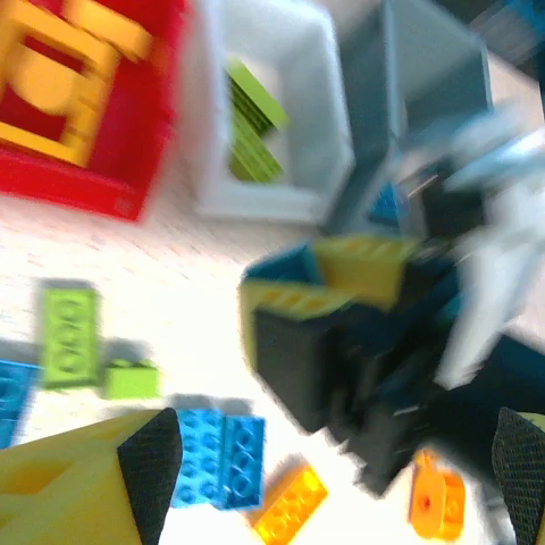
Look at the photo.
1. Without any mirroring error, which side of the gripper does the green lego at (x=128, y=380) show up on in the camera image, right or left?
left
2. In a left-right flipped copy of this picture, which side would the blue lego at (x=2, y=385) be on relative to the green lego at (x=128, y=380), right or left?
right
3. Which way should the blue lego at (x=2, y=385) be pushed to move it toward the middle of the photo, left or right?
right
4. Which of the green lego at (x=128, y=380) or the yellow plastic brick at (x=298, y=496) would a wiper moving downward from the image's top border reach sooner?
the green lego
